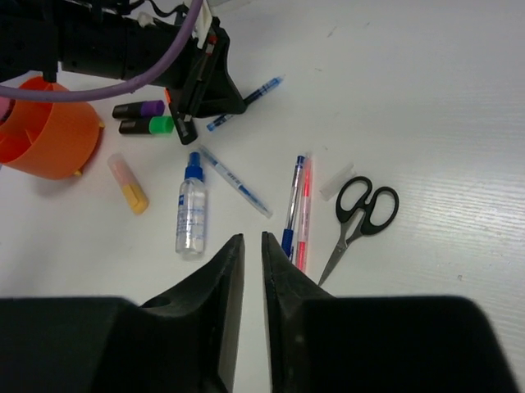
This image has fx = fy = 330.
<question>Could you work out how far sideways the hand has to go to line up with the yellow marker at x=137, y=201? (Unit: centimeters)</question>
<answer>16.3 cm left</answer>
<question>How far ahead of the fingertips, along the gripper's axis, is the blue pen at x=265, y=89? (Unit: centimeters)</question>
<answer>approx. 29.5 cm</answer>
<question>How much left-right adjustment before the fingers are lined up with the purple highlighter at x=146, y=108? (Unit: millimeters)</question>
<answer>168 mm left</answer>
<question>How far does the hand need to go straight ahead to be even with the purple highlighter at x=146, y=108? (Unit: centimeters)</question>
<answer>approx. 33.2 cm</answer>
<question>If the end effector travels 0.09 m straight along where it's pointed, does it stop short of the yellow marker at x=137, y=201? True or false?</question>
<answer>true</answer>
